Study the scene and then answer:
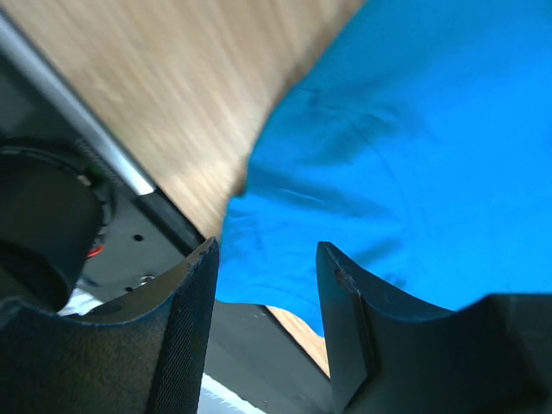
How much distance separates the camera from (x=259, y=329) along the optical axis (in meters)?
0.305

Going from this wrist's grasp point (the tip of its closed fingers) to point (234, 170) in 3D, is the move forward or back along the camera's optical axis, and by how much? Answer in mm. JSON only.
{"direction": "forward", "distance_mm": 45}

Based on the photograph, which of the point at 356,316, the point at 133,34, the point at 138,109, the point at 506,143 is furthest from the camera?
the point at 506,143

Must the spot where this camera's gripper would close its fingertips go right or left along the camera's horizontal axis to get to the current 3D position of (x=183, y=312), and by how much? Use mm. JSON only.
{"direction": "left", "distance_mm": 21}

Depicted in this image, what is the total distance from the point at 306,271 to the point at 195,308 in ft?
0.521

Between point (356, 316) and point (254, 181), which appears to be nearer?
point (356, 316)

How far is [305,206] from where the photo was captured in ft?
0.688

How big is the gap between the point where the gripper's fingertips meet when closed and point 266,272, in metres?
0.106

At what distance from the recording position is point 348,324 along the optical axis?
0.088m

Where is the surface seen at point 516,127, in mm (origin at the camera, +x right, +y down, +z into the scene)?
(132, -45, 184)

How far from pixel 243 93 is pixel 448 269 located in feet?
0.687

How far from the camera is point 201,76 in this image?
15.7 cm

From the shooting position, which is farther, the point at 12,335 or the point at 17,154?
the point at 17,154

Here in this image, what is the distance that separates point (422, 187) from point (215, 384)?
30.6cm

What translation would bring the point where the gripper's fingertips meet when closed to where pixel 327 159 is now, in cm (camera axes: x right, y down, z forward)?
(3.2, -4.6, 4.0)

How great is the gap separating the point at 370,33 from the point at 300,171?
7.7cm

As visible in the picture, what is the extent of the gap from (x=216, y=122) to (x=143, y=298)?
4.34 inches

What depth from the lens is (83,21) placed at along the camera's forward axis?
13.9cm

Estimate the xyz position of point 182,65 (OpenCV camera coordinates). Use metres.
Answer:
(-0.043, -0.065, 0.153)

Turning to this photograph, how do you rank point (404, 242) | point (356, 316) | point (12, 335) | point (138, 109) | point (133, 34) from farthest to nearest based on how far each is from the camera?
point (404, 242), point (138, 109), point (133, 34), point (356, 316), point (12, 335)

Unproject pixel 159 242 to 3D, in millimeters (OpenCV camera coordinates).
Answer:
(-76, 22, 219)

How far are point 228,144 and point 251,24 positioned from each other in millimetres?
60

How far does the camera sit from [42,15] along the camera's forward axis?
5.37 inches

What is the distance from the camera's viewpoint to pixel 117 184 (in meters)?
0.189

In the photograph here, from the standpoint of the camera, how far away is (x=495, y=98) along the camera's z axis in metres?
0.172

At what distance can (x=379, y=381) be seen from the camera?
0.066 metres
